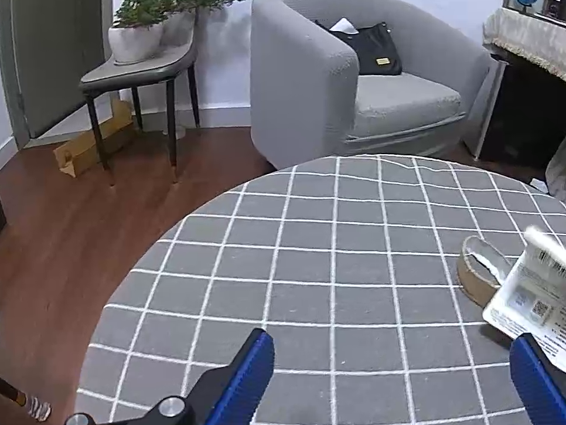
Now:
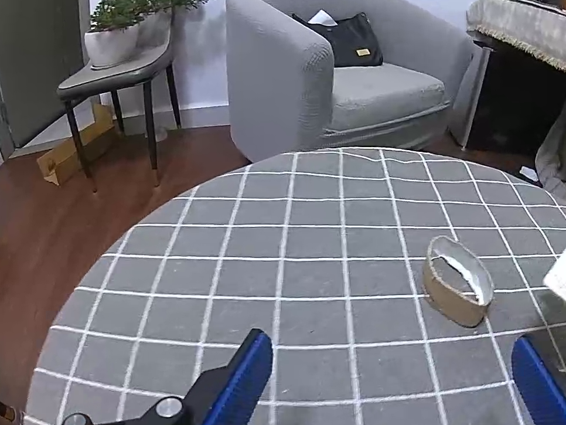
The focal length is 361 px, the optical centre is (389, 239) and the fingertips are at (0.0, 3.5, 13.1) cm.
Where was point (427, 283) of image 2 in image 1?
[461, 275]
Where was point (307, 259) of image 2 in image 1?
[355, 252]
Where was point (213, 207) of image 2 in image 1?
[264, 203]
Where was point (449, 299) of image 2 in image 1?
[481, 288]
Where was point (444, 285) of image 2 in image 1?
[477, 276]
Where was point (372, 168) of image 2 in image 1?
[407, 174]
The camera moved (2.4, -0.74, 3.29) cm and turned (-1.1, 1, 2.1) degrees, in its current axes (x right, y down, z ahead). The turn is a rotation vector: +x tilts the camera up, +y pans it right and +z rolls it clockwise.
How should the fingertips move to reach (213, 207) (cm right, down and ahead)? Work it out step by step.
Same point in image 1: (264, 203)
Lens distortion: too large to triangulate
Depth ≈ 24.8 cm
Right of the camera ≈ -13.3 cm
Down from the camera ≈ -2.4 cm
From the fingertips = (right, down, depth) − fingertips = (-13.3, -2.4, 24.8) − (0.0, 3.5, 13.1) = (-13.3, -5.9, 11.7) cm
Between the fingers? no
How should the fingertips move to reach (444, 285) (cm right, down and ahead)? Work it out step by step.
Same point in image 1: (477, 276)
Lens distortion: too large to triangulate
Depth ≈ 19.9 cm
Right of the camera = (x − centre x) × depth / focal length = (444 − 389) × 19.9 / 361 = 3.0 cm
Down from the camera = (y − centre y) × depth / focal length = (285 − 239) × 19.9 / 361 = 2.5 cm
From the fingertips = (right, down, depth) − fingertips = (3.0, 2.5, 19.9) − (0.0, 3.5, 13.1) = (3.0, -1.0, 6.8) cm
Between the fingers? no
